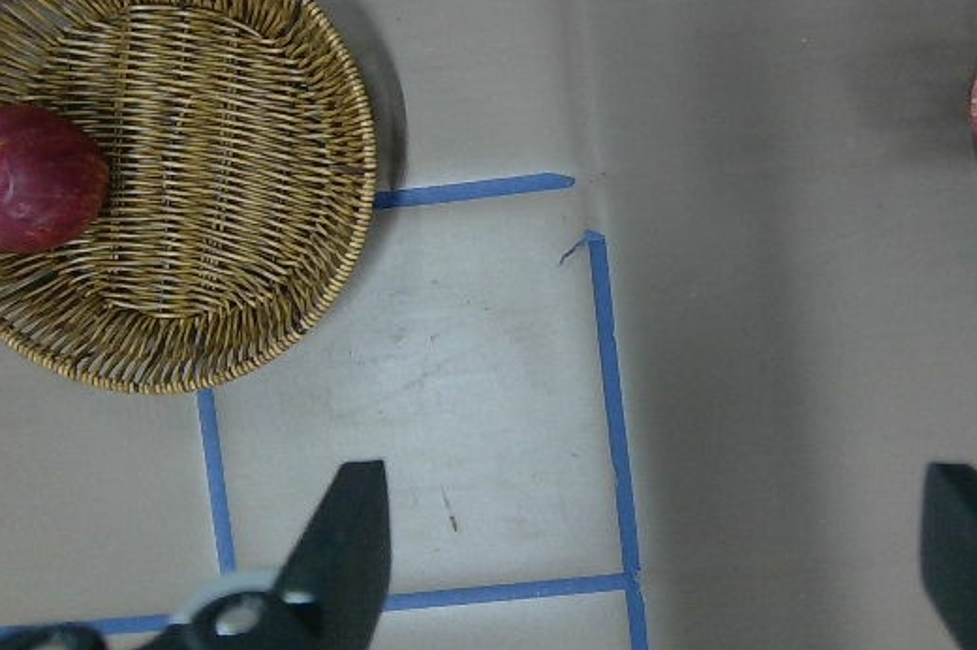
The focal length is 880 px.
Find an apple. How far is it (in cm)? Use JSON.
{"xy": [31, 171], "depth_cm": 43.7}
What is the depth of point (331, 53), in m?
0.461
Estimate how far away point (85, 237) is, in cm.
49.8
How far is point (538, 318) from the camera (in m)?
0.503
